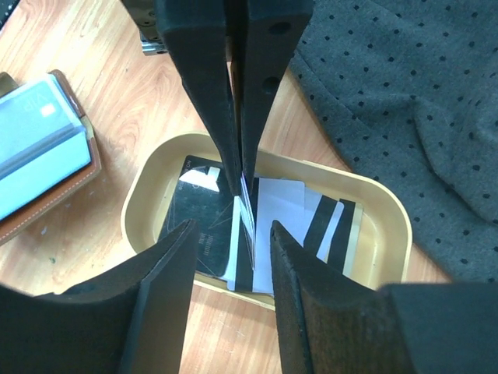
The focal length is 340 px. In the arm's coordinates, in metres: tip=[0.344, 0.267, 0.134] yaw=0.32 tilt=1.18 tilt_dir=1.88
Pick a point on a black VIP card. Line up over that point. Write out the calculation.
Black VIP card: pixel (202, 199)
Going straight down, the gripper lands at: (233, 254)
Error right in the picture ≈ -0.025 m
Error up in the picture ≈ 0.043 m
Picture right, in the arm's axes = (cos(yaw), sin(yaw)) = (cos(0.32), sin(0.32)) = (0.949, 0.315)
Picture up, in the arm's axes = (-sin(yaw), cos(yaw)) = (-0.315, 0.949)
Move = error right × picture right + error up × picture up = -0.025 × (0.949, 0.315) + 0.043 × (-0.315, 0.949) = (-0.037, 0.033) m
New position = tip + move = (0.344, 0.267) + (-0.037, 0.033) = (0.307, 0.300) m
Length of the move = √((-0.037)² + 0.033²) = 0.050 m
Lined up before moving (within 0.02 m)? 0.050 ≥ 0.02, so no
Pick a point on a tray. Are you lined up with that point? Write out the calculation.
Tray: pixel (386, 231)
Going straight down, the gripper lands at: (233, 254)
Error right in the picture ≈ 0.113 m
Error up in the picture ≈ 0.017 m
Picture right, in the arm's axes = (cos(yaw), sin(yaw)) = (cos(0.32), sin(0.32)) = (0.949, 0.315)
Picture up, in the arm's axes = (-sin(yaw), cos(yaw)) = (-0.315, 0.949)
Move = error right × picture right + error up × picture up = 0.113 × (0.949, 0.315) + 0.017 × (-0.315, 0.949) = (0.102, 0.052) m
New position = tip + move = (0.344, 0.267) + (0.102, 0.052) = (0.446, 0.319) m
Length of the move = √(0.102² + 0.052²) = 0.114 m
Lined up (within 0.02 m)? 0.114 ≥ 0.02, so no
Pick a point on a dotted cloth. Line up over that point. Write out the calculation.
Dotted cloth: pixel (438, 79)
Going straight down, the gripper lands at: (233, 254)
Error right in the picture ≈ 0.165 m
Error up in the picture ≈ 0.137 m
Picture right, in the arm's axes = (cos(yaw), sin(yaw)) = (cos(0.32), sin(0.32)) = (0.949, 0.315)
Picture up, in the arm's axes = (-sin(yaw), cos(yaw)) = (-0.315, 0.949)
Move = error right × picture right + error up × picture up = 0.165 × (0.949, 0.315) + 0.137 × (-0.315, 0.949) = (0.113, 0.182) m
New position = tip + move = (0.344, 0.267) + (0.113, 0.182) = (0.457, 0.449) m
Length of the move = √(0.113² + 0.182²) = 0.214 m
Lined up before moving (within 0.02 m)? 0.214 ≥ 0.02, so no
